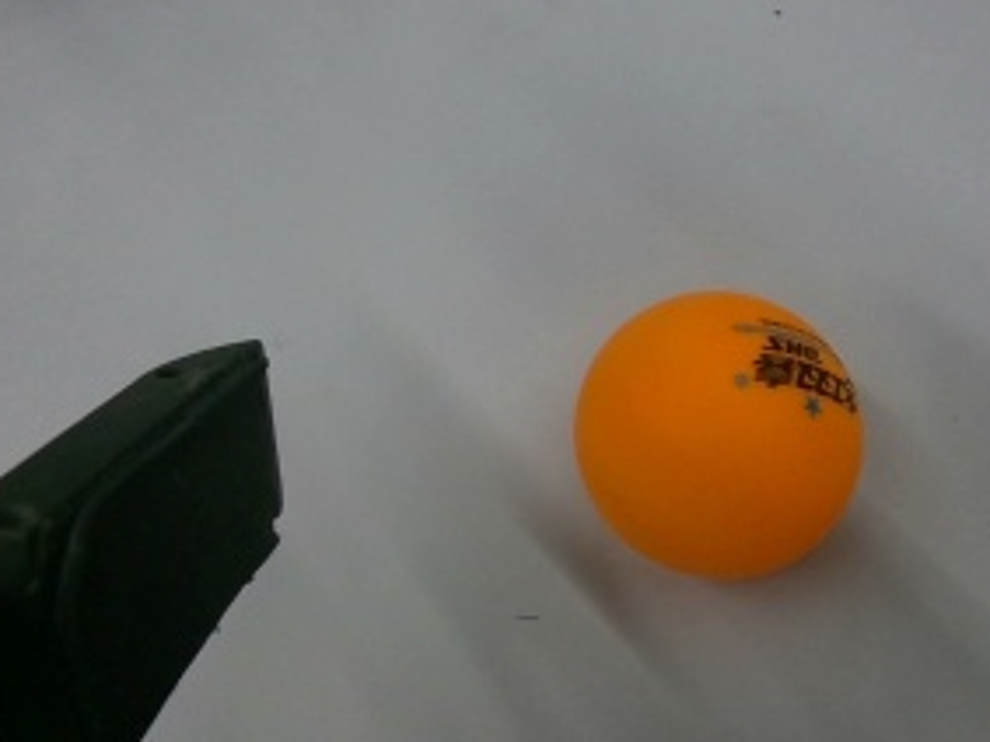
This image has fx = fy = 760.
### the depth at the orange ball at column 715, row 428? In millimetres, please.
90 millimetres

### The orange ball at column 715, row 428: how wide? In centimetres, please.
3.8 centimetres

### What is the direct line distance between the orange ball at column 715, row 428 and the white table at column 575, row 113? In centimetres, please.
8.8 centimetres

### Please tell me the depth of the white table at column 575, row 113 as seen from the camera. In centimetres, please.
15.6 centimetres

